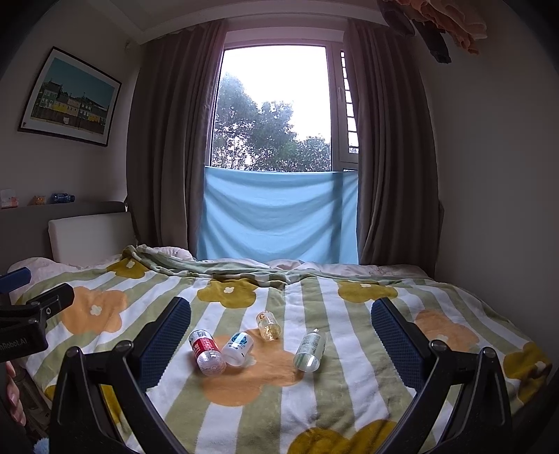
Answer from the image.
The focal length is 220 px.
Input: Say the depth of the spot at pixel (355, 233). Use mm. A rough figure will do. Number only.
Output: 1350
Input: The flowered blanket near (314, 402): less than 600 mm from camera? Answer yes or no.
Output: yes
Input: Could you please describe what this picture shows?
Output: Four cylindrical, can-like items lie on a bed with a flowered, striped cover, in front of a tall window with dark curtains and a blue cloth across its lower part, with black gripper fingers in the foreground.
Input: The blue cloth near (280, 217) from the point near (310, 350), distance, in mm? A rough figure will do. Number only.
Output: 1043
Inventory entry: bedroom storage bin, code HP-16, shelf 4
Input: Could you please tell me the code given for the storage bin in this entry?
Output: HP-16
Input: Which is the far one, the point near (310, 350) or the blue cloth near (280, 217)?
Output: blue cloth
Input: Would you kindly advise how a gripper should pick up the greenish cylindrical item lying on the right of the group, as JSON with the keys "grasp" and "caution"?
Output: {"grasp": "close the jaws across its rounded sides, near the middle", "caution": "squeeze gently and avoid catching the fabric underneath"}
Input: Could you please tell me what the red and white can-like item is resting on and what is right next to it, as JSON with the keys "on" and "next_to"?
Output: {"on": "the flowered bed cover", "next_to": "a white can-like item"}
